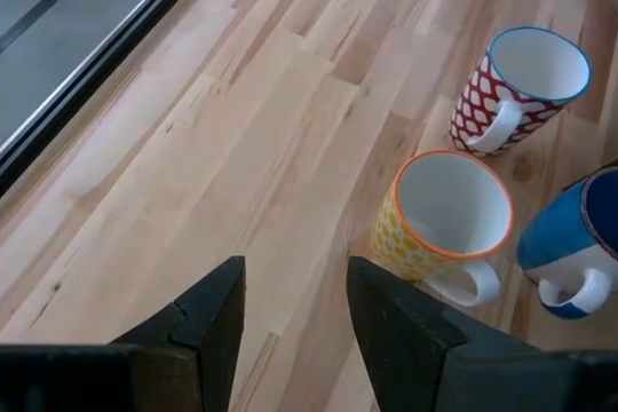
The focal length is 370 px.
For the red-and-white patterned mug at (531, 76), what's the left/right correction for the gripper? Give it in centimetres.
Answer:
23.2 to the right
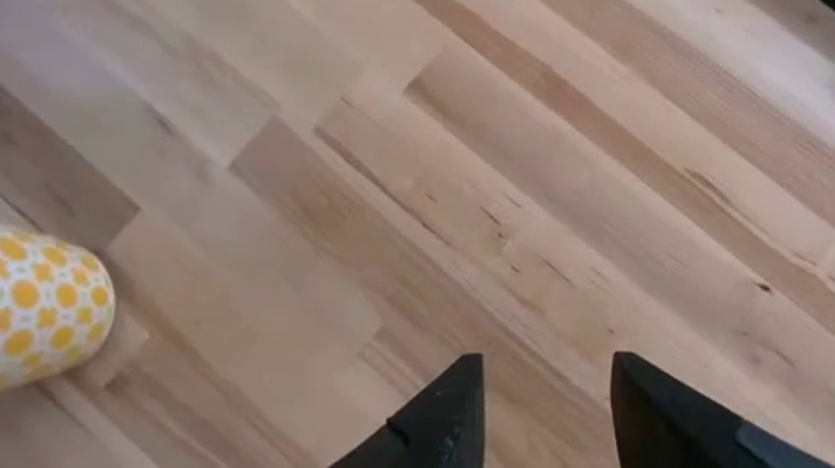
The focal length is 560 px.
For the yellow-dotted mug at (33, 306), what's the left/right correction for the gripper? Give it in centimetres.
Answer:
20.1 to the left
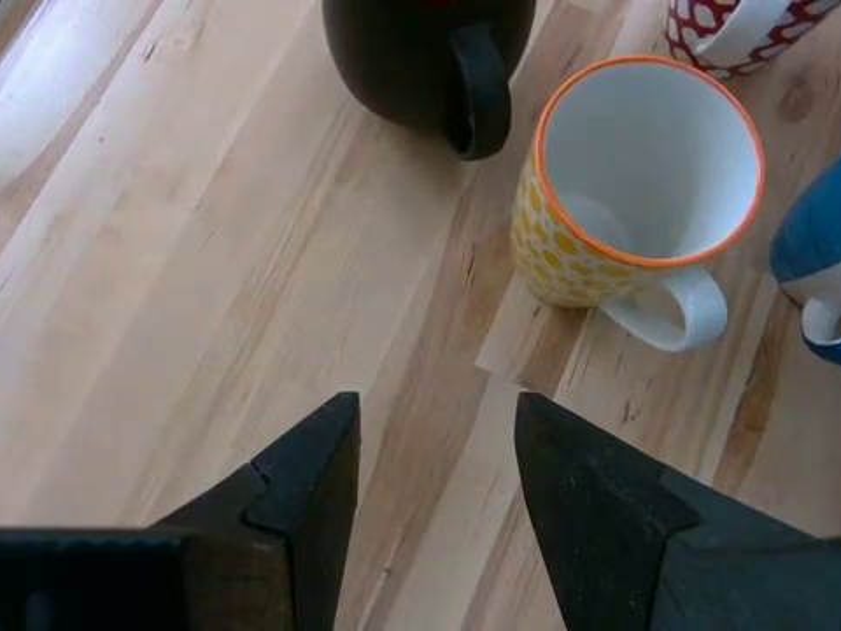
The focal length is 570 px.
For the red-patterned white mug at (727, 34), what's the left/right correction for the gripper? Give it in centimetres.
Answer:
14.4 to the right
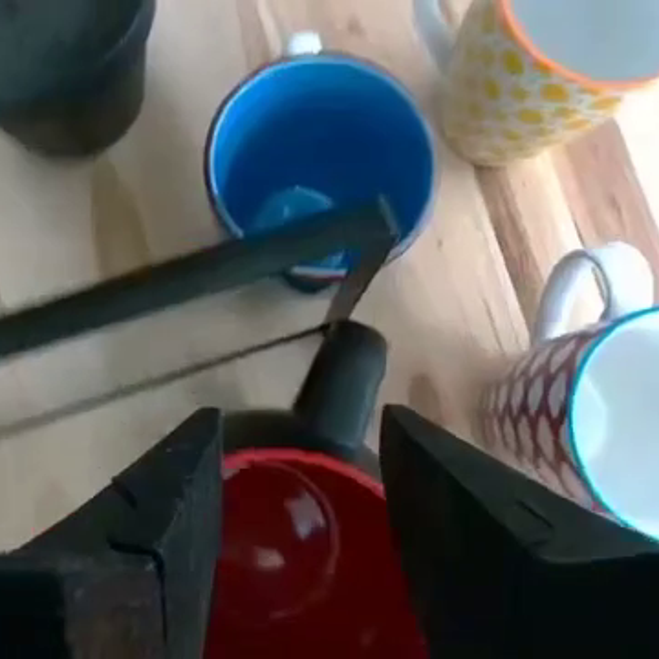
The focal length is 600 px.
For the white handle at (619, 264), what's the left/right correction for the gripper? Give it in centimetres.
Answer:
13.0 to the right
